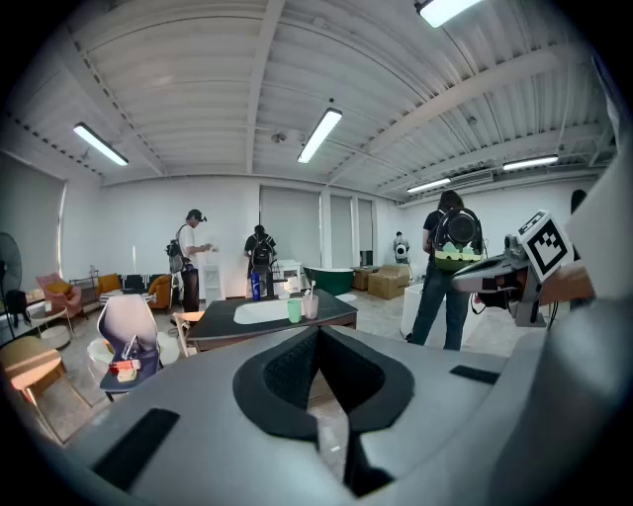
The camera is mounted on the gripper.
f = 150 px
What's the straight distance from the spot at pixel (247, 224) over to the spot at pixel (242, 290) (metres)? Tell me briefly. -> I'd say 1.41 metres.
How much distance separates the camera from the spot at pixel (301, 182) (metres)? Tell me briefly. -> 3.50 metres, roughly.
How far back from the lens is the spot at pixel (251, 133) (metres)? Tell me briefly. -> The depth is 1.64 metres.
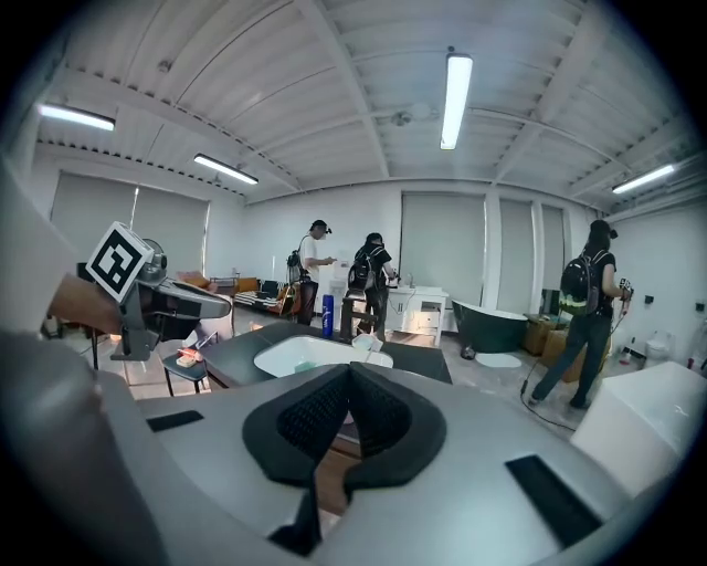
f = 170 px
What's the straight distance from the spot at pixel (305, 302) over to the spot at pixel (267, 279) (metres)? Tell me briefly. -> I'd say 2.36 metres.
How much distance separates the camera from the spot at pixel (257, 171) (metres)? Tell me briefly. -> 2.72 metres, roughly.
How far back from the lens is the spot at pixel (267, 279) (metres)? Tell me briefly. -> The depth is 3.84 metres.
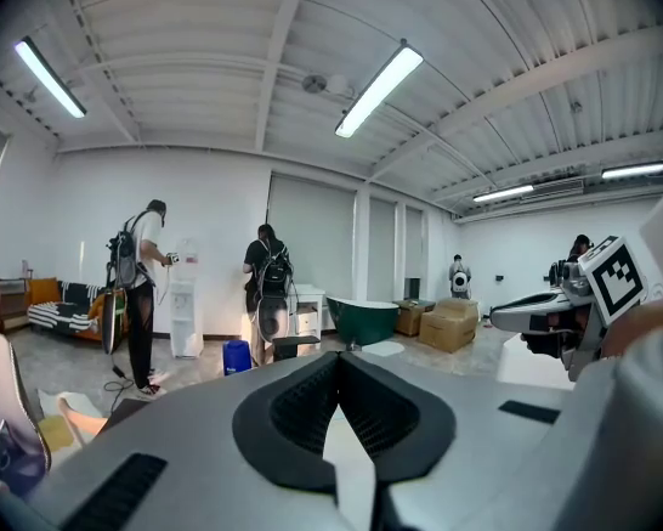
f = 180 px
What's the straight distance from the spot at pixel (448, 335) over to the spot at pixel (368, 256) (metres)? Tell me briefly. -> I'd say 1.87 metres.
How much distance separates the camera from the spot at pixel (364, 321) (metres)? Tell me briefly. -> 2.41 metres, roughly.
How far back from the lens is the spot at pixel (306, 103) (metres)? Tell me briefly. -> The depth is 1.65 metres.
